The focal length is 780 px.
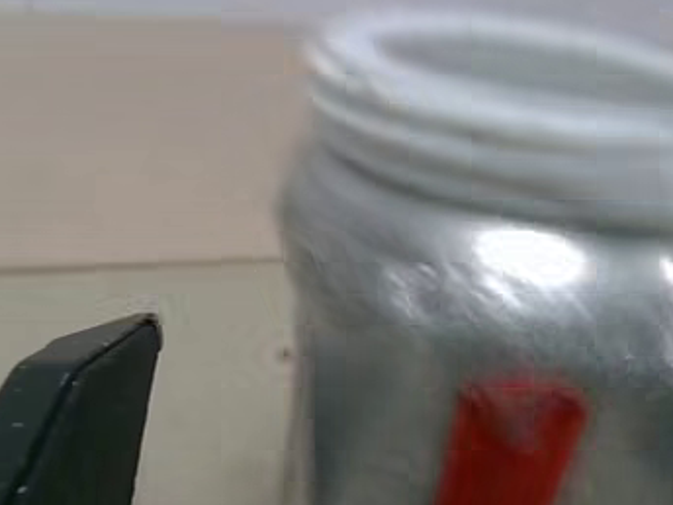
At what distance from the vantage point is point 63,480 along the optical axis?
6.8 centimetres

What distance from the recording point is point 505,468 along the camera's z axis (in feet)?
0.219

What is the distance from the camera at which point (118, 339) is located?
0.087 m

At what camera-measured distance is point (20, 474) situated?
62 mm
